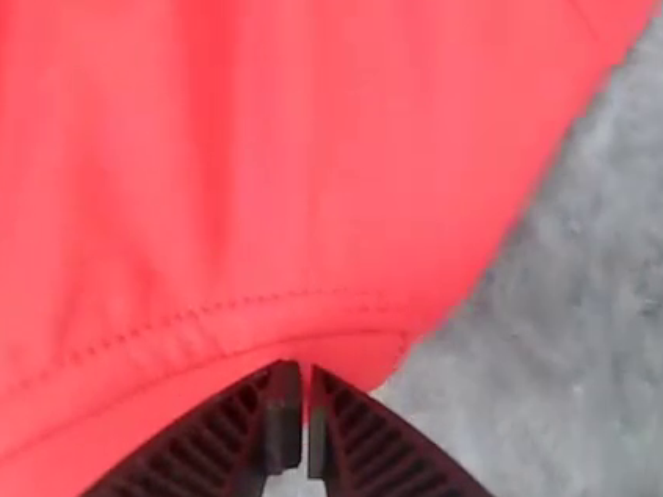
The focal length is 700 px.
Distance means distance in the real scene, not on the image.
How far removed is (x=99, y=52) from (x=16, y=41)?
1.6 cm

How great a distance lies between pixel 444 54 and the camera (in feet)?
0.44

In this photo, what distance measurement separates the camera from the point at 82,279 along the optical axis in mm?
148

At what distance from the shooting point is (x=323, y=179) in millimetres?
140

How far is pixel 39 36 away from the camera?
13.5cm

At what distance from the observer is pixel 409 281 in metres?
0.14

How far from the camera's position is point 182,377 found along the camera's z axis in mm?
156

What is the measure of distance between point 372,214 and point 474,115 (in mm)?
27

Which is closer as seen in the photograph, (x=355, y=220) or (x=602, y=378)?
(x=355, y=220)

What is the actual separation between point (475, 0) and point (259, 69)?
42mm

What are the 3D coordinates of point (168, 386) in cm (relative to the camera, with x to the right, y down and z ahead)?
(-3.6, 3.0, 15.6)

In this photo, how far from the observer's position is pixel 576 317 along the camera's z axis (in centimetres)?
15.8

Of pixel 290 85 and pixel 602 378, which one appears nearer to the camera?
pixel 290 85

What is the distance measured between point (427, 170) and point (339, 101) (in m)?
0.02

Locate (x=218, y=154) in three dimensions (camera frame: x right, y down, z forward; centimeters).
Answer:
(-2.2, -1.9, 14.1)

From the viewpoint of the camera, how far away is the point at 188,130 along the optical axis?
13.8cm

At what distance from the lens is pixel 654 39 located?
13.9 cm

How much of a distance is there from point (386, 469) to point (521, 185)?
68mm

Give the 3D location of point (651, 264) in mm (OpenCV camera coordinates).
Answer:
(71, 3, 154)

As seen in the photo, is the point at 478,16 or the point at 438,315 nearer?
the point at 478,16

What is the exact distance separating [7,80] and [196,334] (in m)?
0.06
